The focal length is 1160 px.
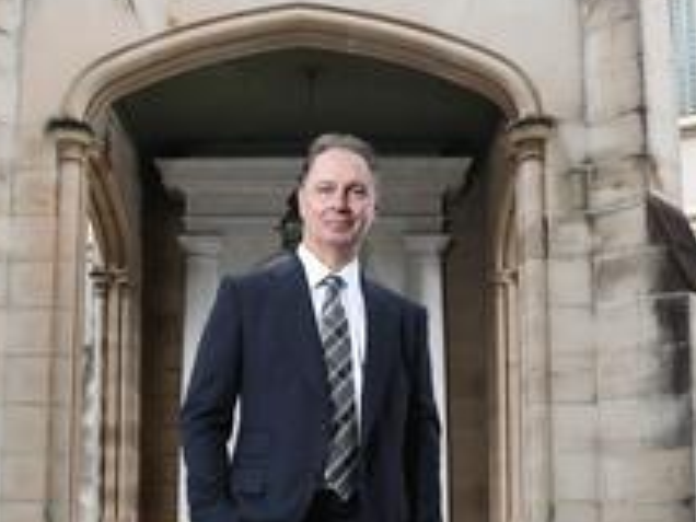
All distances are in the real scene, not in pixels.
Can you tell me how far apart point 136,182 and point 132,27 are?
3.26m

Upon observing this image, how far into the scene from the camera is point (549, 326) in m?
7.00

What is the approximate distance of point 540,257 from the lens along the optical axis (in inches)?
280

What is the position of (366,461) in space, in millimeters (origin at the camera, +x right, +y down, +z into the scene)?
(43, 485, 2775)

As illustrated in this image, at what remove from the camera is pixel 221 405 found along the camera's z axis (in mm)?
2898

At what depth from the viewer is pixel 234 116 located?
9.88m

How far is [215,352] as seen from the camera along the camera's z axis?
2911mm

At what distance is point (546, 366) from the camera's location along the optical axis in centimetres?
696

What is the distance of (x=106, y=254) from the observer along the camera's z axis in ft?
32.7

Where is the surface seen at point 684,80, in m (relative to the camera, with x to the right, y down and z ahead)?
(4.10, -2.19, 14.27)

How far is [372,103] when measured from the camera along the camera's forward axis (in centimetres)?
947

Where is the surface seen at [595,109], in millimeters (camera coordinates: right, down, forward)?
(1541, -934, 7262)

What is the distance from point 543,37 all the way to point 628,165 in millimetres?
1048

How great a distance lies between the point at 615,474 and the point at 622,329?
2.77 ft

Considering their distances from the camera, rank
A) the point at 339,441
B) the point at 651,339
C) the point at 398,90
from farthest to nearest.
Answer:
the point at 398,90, the point at 651,339, the point at 339,441

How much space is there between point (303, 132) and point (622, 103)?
381 cm

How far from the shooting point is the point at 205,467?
2.78 meters

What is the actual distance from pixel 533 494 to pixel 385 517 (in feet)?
14.1

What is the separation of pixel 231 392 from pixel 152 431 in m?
7.95

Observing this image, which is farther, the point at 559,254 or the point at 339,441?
the point at 559,254

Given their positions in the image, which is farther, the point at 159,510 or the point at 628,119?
the point at 159,510

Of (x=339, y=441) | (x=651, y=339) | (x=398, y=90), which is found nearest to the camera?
(x=339, y=441)

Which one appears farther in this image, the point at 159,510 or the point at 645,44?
the point at 159,510
